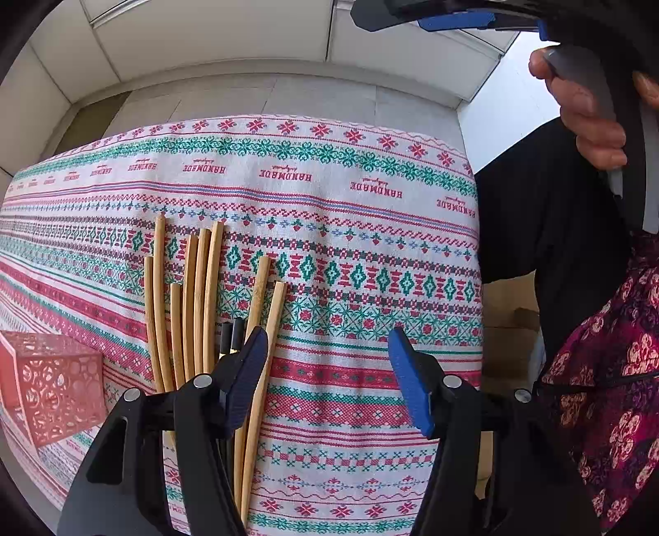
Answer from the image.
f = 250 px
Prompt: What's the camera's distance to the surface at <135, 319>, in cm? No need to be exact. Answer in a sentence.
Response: The surface at <135, 319> lies at roughly 14 cm from the camera.

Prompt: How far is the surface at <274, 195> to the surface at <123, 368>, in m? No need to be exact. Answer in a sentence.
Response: The surface at <274, 195> and the surface at <123, 368> are 0.17 m apart.

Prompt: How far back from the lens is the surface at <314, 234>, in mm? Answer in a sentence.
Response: From the lens, the surface at <314, 234> is about 161 mm away.

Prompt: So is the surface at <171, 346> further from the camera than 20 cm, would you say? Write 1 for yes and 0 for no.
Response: 0

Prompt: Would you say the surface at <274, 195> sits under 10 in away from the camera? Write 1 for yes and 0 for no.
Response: 1

